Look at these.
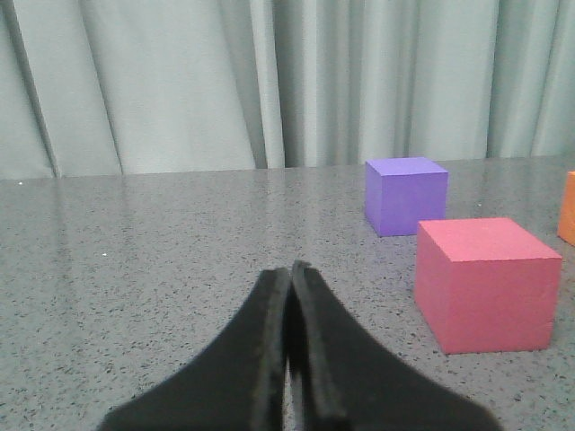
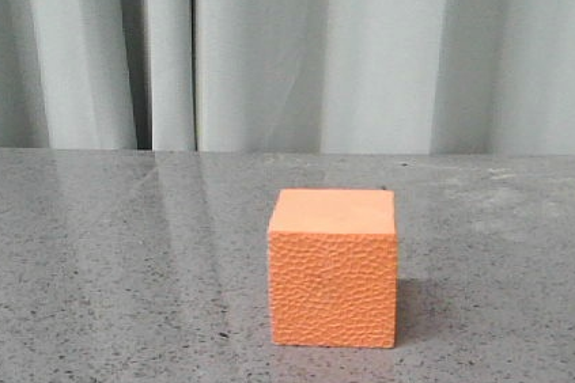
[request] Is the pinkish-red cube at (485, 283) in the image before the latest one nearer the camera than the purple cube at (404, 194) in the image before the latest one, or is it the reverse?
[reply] The pinkish-red cube.
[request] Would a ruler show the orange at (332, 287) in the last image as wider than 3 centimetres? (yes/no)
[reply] Yes.
